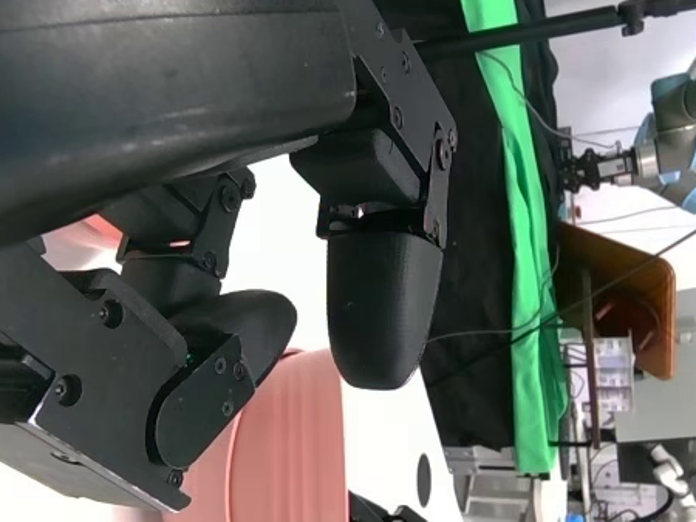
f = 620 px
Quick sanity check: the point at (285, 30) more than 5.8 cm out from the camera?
yes

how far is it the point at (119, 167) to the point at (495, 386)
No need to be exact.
103 cm

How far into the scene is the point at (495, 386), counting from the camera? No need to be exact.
103 cm

